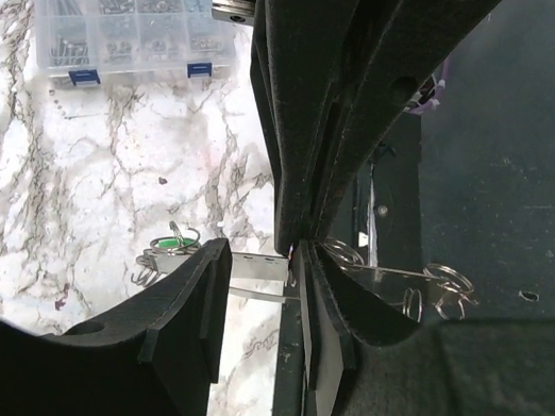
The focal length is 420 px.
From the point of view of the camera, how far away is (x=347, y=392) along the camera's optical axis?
0.07m

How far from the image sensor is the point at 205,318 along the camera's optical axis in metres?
0.12

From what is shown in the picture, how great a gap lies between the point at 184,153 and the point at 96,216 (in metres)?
0.11

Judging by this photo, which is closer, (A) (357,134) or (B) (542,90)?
(A) (357,134)

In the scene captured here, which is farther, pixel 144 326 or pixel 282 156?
pixel 282 156

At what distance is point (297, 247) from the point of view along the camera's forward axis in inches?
6.25

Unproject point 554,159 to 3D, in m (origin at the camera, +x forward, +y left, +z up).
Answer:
(0.551, -0.374, 0.066)

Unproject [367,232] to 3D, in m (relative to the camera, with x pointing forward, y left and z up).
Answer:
(0.468, -0.101, -0.027)

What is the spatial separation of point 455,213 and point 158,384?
0.48 meters

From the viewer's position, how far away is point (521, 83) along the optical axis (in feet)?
1.90

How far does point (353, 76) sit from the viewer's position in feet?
0.36

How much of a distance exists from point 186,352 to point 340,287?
4.0 cm

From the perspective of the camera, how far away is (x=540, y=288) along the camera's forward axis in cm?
48.8

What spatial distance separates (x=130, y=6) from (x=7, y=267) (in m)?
0.31

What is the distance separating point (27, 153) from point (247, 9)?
366mm

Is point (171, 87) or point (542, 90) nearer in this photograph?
point (171, 87)

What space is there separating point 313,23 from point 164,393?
0.276 ft

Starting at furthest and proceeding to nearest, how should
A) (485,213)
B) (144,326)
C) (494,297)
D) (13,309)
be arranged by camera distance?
(485,213)
(494,297)
(13,309)
(144,326)

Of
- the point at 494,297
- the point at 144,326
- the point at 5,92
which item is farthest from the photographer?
the point at 494,297

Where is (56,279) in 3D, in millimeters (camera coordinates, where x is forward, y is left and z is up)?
(394, 208, -67)

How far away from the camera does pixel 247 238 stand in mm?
441

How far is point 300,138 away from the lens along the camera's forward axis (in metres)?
0.12

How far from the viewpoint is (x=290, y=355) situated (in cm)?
41.7
